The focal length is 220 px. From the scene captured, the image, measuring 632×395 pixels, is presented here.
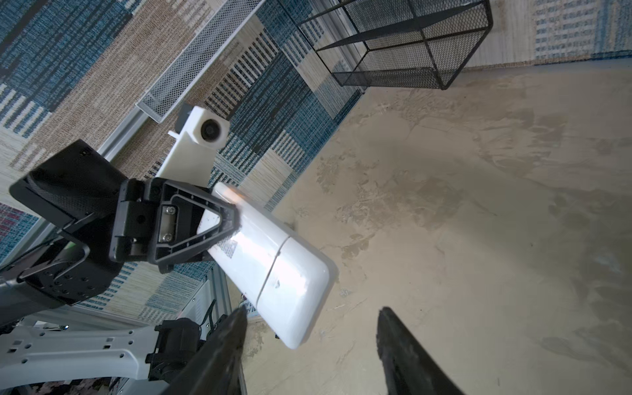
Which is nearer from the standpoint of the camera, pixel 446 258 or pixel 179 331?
pixel 446 258

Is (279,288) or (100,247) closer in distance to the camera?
(279,288)

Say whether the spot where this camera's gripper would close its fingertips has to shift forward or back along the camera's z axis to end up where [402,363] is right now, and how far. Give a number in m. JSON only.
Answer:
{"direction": "back", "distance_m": 0.025}

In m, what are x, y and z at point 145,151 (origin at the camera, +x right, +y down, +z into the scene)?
(-0.418, -0.102, 0.556)

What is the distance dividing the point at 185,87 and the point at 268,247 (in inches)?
20.86

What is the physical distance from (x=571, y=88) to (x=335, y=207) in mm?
403

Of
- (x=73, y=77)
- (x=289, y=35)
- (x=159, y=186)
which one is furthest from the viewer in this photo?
(x=289, y=35)

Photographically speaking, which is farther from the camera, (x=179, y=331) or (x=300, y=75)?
(x=300, y=75)

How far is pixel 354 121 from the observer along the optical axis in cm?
64.4

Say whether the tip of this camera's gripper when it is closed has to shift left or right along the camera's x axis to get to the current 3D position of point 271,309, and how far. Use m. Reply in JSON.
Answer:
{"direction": "left", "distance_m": 0.025}

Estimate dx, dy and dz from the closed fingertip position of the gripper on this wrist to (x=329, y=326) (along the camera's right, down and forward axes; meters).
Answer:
(0.028, 0.151, 0.269)

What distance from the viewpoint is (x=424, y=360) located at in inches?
2.59

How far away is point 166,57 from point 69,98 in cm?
21.0

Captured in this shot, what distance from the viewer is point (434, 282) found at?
0.975 feet

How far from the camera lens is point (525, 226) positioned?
26.6 cm

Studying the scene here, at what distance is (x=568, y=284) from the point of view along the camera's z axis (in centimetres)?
22.0

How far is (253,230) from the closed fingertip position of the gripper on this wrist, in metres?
0.080

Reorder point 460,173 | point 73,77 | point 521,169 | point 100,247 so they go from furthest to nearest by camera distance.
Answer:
point 73,77, point 460,173, point 521,169, point 100,247

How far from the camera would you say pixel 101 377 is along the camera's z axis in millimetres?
331

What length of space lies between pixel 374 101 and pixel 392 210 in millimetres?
358

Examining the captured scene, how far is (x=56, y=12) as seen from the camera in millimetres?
423

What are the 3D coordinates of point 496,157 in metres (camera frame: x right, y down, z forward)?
(0.273, -0.051, 0.329)

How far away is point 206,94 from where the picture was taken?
57.8cm

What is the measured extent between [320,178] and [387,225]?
0.256 metres

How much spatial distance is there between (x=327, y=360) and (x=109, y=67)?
2.259 ft

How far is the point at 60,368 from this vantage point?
31.3cm

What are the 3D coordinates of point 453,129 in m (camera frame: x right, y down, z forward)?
(0.257, -0.112, 0.406)
